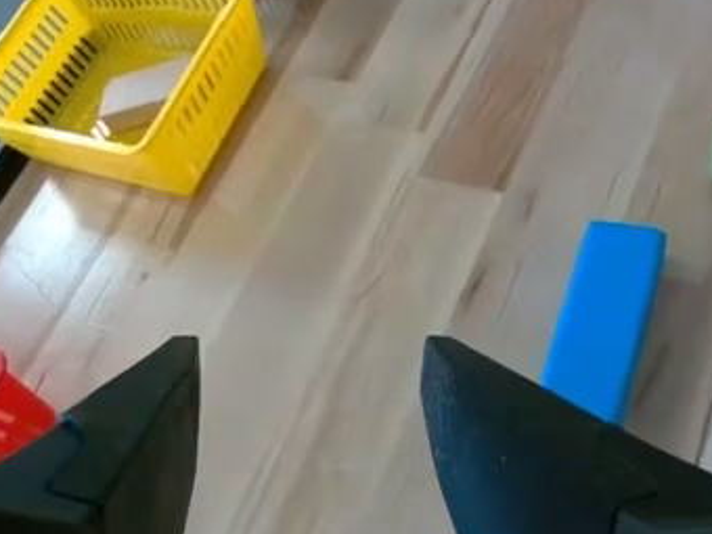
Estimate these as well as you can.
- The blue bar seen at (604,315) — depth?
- Depth: 0.232 meters.
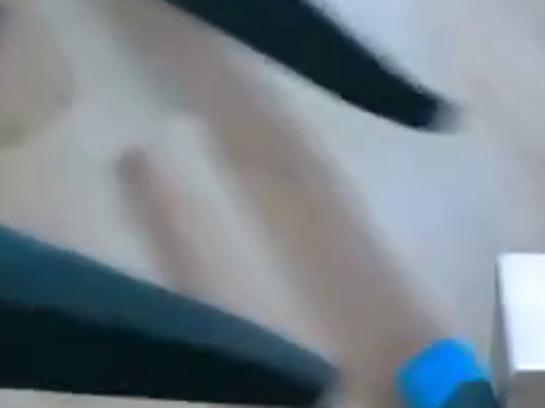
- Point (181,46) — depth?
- Depth: 0.384 meters.
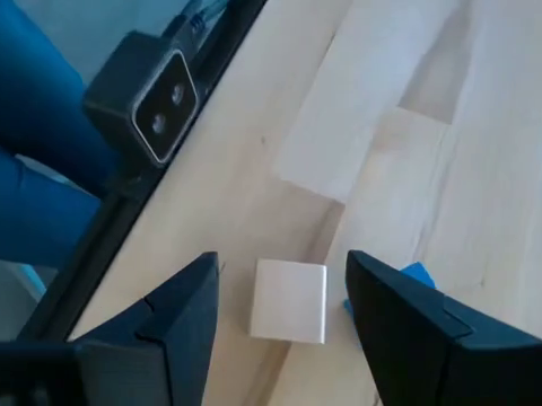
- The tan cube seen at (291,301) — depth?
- Depth: 0.145 meters.
